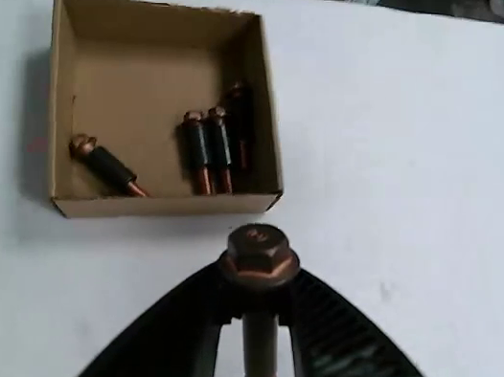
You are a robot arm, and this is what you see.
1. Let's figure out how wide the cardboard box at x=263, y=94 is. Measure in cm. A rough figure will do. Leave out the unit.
15
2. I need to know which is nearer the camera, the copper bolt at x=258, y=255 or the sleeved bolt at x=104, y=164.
copper bolt
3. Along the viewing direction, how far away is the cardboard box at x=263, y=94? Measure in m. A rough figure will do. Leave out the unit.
0.34
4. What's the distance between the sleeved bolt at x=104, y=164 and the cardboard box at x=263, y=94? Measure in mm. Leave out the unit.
129
